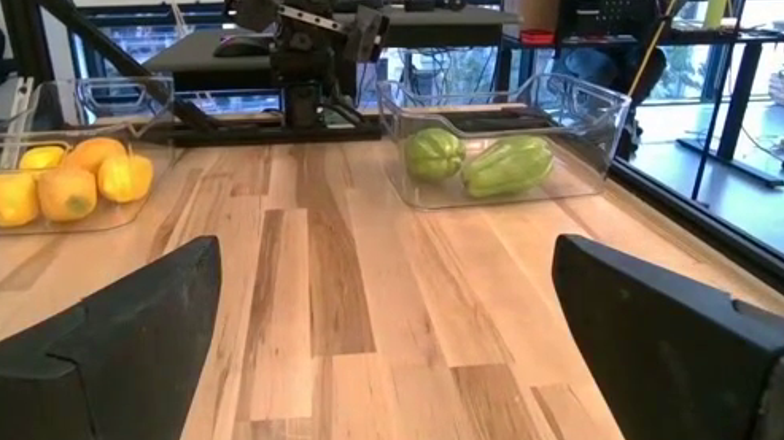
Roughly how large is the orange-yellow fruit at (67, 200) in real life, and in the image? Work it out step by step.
Actual size ≈ 5.4 cm
Opposite edges: (67, 167), (67, 221)
Size in pixels = 221 - 167 = 54 px
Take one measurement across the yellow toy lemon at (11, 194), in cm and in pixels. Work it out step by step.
Actual size ≈ 5.1 cm
Opposite edges: (11, 173), (11, 226)
Size in pixels = 226 - 173 = 53 px
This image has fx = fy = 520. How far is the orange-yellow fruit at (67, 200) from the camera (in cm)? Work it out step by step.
Depth = focal length * actual size / size in pixels = 520 * 5.4 / 54 = 52.0 cm
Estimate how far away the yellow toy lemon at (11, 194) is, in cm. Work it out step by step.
Depth = focal length * actual size / size in pixels = 520 * 5.1 / 53 = 50.0 cm
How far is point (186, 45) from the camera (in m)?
1.25
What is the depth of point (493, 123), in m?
0.80
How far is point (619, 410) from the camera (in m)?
0.09
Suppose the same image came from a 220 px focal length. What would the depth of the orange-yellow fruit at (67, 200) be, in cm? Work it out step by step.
Depth = focal length * actual size / size in pixels = 220 * 5.4 / 54 = 22.0 cm
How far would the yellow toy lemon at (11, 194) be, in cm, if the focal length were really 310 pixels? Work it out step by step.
Depth = focal length * actual size / size in pixels = 310 * 5.1 / 53 = 29.8 cm
